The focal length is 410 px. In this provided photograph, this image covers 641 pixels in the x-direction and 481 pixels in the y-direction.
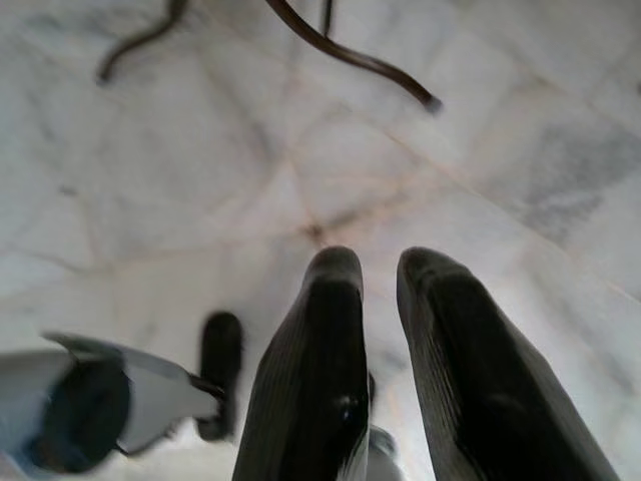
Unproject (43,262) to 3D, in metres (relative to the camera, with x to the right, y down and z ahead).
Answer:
(-0.525, 0.051, 0.769)

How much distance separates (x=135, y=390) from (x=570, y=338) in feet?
2.081

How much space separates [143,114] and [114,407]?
662 millimetres

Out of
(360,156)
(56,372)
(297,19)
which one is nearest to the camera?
(56,372)

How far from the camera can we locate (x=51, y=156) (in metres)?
0.831

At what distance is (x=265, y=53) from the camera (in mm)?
835

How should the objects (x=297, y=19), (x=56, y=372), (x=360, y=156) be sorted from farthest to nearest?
(x=360, y=156) → (x=297, y=19) → (x=56, y=372)

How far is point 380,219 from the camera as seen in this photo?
0.707m

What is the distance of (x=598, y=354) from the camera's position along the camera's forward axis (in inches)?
25.05

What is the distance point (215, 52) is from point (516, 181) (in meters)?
0.651

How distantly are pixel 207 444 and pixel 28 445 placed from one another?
43.0 centimetres

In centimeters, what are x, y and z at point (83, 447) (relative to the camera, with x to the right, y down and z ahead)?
(-17.4, 15.7, 29.8)

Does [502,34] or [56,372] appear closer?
[56,372]

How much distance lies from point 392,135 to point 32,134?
2.431 ft

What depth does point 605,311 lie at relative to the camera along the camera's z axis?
0.648m

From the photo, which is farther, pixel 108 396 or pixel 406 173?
pixel 406 173

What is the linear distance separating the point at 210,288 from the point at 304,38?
436 mm

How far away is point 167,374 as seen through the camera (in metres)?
0.427

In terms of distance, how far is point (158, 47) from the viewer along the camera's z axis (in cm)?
86.5

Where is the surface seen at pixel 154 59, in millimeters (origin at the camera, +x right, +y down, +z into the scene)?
(-350, -373, 859)

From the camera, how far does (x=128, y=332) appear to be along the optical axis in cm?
70.3

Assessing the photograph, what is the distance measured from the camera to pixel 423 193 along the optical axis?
71.2 centimetres

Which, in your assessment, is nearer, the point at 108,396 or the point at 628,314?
the point at 108,396
